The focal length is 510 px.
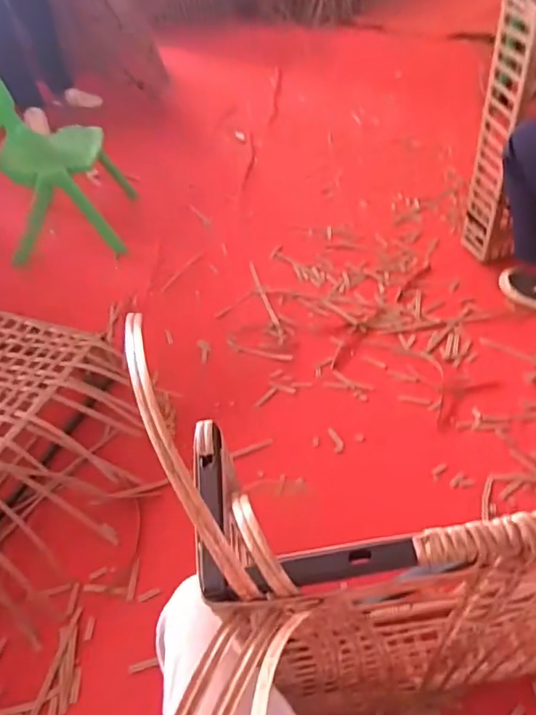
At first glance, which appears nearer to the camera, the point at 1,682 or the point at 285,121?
the point at 1,682

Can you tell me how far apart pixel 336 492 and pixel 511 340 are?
614 millimetres

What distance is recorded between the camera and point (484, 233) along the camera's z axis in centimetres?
148.5

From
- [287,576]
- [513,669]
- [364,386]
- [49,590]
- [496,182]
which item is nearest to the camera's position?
[287,576]

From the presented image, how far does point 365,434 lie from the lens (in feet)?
3.661

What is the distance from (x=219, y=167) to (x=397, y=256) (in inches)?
35.94

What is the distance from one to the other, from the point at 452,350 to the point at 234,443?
0.589 metres

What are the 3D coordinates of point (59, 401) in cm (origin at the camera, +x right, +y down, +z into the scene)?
(-42.8, 9.7, 110.9)

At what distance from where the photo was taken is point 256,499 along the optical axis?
1026mm

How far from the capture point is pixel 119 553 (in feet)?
3.239

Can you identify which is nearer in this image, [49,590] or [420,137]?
[49,590]

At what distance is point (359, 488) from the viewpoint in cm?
105.0

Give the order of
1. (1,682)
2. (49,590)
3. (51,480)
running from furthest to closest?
(51,480) > (49,590) > (1,682)

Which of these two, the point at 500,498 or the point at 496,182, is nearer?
the point at 500,498

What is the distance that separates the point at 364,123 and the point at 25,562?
2.021m

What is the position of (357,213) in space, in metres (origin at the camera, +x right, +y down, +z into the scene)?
(0.314, -0.481, 1.772)

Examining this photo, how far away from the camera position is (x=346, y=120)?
2245mm

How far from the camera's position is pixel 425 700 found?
0.752m

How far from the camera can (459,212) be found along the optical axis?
1.716 metres

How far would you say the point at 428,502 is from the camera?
3.309 feet

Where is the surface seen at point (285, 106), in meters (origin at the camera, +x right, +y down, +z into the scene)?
(0.099, -1.154, 2.500)

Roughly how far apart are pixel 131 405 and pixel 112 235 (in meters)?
0.770

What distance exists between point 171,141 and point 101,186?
57.3 cm
